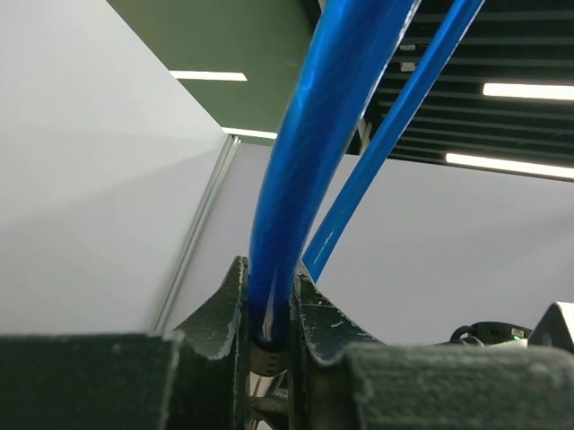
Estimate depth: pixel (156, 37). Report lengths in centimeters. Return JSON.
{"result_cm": 246.7}
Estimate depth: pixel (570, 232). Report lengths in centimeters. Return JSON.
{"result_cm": 84.9}
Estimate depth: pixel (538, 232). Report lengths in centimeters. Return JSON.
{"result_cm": 87.1}
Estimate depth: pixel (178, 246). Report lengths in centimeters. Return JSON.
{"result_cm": 113.6}
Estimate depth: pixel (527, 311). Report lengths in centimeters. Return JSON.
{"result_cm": 82.8}
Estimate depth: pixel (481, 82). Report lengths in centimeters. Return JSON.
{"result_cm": 226.7}
